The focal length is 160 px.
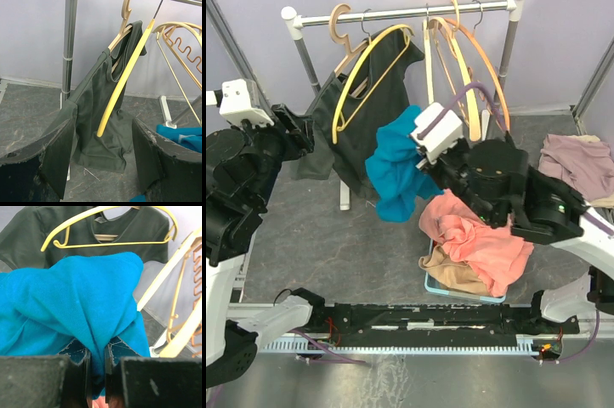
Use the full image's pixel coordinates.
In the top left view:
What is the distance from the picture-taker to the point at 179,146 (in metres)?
0.087

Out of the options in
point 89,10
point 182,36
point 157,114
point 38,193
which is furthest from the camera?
point 157,114

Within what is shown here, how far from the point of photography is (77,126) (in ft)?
1.175

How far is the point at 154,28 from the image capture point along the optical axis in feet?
1.911

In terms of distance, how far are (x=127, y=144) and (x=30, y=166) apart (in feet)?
2.138

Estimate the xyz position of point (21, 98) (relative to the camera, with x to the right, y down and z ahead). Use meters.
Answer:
(-0.343, -0.012, 0.712)

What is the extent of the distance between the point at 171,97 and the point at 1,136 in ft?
2.714

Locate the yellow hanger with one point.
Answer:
(125,75)

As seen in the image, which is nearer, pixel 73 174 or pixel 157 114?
pixel 73 174

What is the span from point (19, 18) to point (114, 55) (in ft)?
1.326

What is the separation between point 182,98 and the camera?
36.76 inches

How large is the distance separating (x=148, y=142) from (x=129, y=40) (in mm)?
359

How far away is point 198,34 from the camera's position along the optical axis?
36.0cm

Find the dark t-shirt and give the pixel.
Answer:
(98,113)

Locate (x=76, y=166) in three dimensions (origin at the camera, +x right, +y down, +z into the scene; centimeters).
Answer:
(-8.6, 23.4, 58.7)

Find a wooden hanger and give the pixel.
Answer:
[123,25]

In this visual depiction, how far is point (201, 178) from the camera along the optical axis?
0.157 feet

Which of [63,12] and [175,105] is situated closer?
[63,12]

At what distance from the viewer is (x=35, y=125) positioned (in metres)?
0.651

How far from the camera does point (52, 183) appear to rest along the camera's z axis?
0.088m
